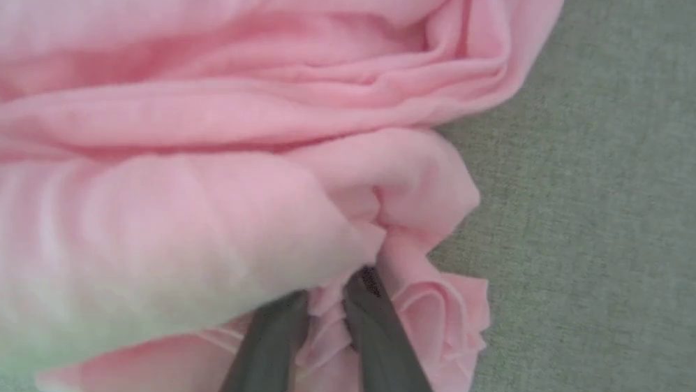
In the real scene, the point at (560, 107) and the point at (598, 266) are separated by 2.4 inches, point to point.
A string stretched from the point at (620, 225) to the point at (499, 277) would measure 1.9 inches.
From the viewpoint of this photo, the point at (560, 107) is 5.2 inches away.
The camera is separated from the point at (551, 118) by 5.2 inches.
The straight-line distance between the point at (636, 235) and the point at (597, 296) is 1.1 inches.
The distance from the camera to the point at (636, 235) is 5.0 inches.
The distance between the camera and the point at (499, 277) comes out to 5.0 inches.
